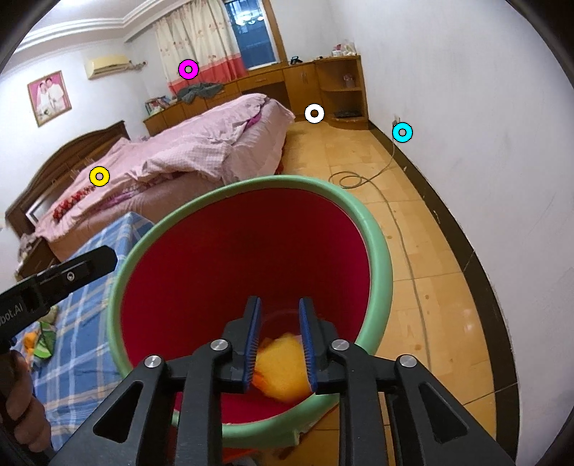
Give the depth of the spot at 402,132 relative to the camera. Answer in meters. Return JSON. {"answer_m": 1.12}
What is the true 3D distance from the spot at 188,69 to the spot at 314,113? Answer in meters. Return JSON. {"answer_m": 2.08}
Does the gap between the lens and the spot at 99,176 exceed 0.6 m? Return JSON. {"answer": true}
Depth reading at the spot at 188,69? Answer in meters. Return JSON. {"answer_m": 2.34}
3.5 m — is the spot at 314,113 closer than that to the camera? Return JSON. {"answer": true}
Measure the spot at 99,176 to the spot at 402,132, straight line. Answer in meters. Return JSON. {"answer_m": 2.49}
